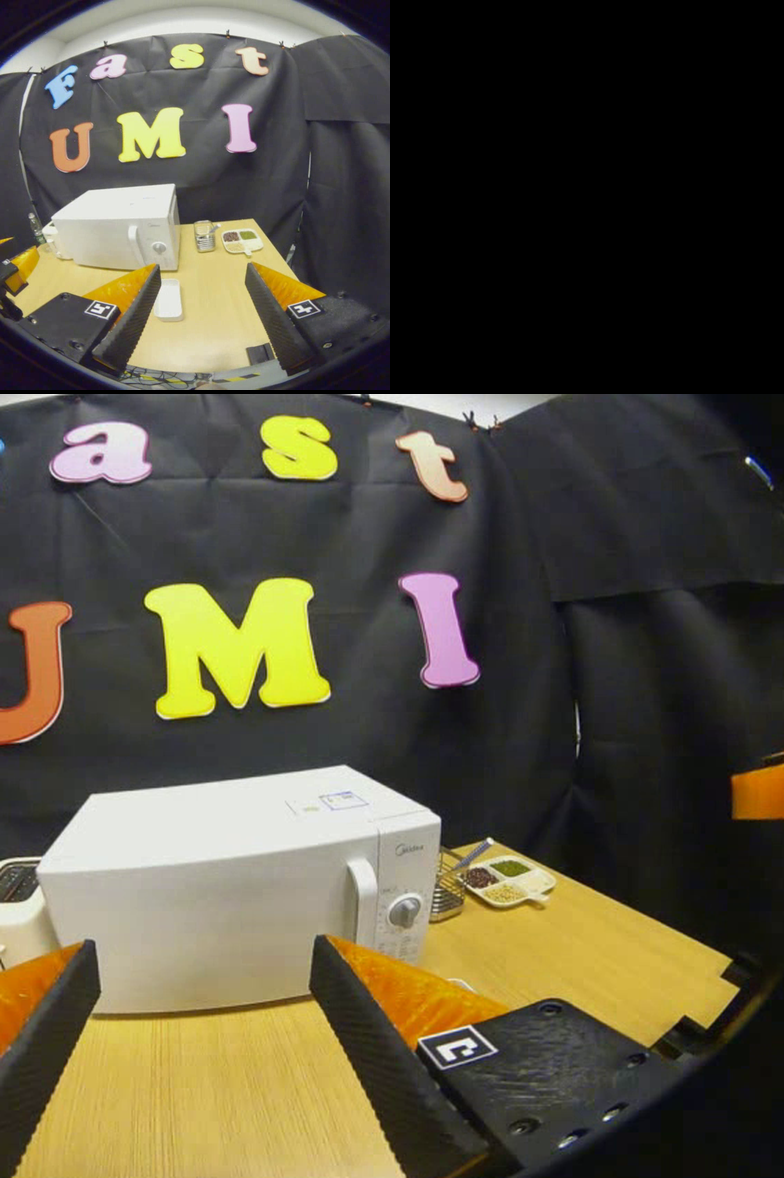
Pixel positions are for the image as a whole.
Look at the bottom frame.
Distance from camera to the point at x=248, y=791 minus distance to the point at x=423, y=864: what is it? Answer in a sentence.
The depth offset of the point at x=248, y=791 relative to the point at x=423, y=864 is 7.1 centimeters.
I want to know how far the toaster at x=1, y=915 is from the camera. Answer in a sentence.
The image puts the toaster at x=1, y=915 at a depth of 29.9 centimeters.
Given the point at x=263, y=1044 and the point at x=126, y=676, return the one farther from the camera. Answer in a sentence.
Out of the point at x=263, y=1044 and the point at x=126, y=676, the one further from the camera is the point at x=126, y=676.
Camera-to-point at x=415, y=576 range? Answer in a sentence.
The camera is separated from the point at x=415, y=576 by 89.5 centimeters.
